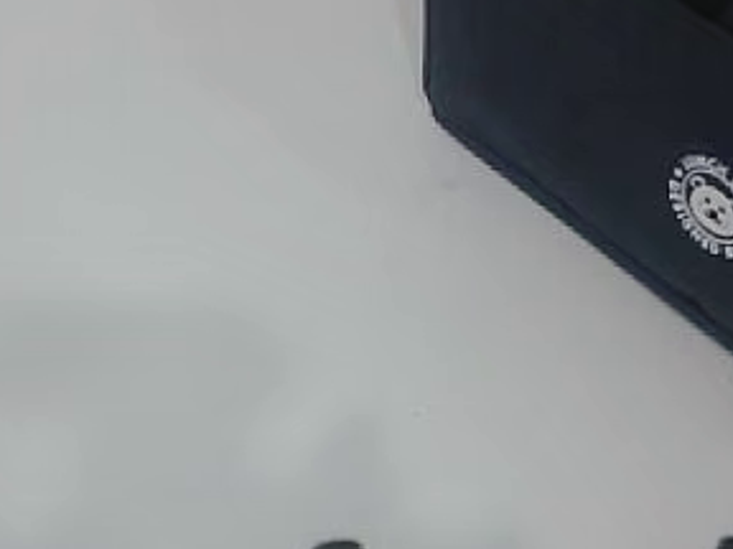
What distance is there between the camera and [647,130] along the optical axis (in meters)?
0.370

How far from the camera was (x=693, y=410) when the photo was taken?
0.406 meters

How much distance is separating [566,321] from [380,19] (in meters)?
0.188

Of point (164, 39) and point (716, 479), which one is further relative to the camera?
point (164, 39)

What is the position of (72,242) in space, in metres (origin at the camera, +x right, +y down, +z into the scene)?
(-0.110, -0.012, 0.490)

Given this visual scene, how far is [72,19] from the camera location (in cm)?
58.0

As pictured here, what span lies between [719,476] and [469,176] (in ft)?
0.524

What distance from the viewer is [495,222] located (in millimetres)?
471

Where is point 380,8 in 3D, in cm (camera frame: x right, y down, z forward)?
(0.7, -11.8, 56.1)

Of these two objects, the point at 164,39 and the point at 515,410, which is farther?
the point at 164,39

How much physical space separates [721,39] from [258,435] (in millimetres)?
200

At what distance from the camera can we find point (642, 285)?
1.451ft

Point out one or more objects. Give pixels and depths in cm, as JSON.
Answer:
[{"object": "small round white logo", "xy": [716, 209], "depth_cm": 36.3}]

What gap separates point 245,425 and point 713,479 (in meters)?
0.155

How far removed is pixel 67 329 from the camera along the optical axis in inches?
18.21

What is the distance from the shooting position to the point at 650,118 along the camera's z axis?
1.201 ft

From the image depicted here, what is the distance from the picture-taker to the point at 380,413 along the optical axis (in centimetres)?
42.1

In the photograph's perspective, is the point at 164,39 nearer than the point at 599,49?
No
